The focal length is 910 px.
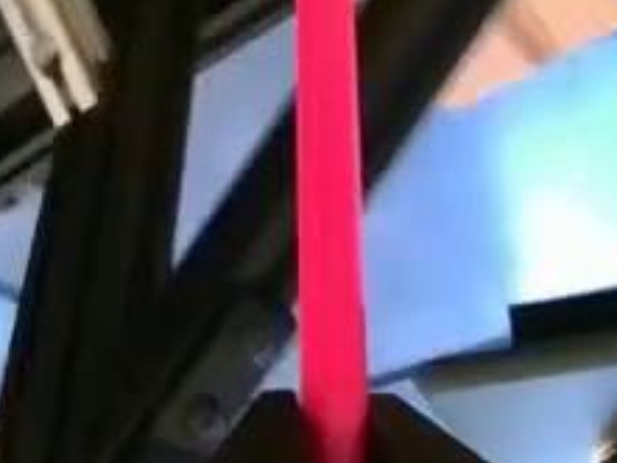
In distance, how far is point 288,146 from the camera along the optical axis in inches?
7.67

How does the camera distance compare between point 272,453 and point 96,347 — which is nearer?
point 272,453

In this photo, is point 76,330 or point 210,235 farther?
point 76,330

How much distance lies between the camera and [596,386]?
526mm

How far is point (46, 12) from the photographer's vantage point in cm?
26.9

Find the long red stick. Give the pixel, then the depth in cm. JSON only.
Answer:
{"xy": [319, 101], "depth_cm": 10.8}

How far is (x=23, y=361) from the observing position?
0.744ft

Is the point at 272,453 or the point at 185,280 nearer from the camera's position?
the point at 272,453

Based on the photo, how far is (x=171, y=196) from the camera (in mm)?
253

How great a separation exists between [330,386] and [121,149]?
0.17m

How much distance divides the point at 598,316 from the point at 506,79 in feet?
0.56

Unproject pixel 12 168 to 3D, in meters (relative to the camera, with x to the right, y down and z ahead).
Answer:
(-0.154, -0.032, 0.463)

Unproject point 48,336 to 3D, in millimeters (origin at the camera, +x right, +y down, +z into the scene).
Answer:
(-67, 27, 228)

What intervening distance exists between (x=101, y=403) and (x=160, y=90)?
0.10 metres

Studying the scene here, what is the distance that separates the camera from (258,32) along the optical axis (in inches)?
14.31

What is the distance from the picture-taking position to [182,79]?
10.64 inches

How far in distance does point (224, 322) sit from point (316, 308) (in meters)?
0.09

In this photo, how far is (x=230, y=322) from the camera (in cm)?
19.0
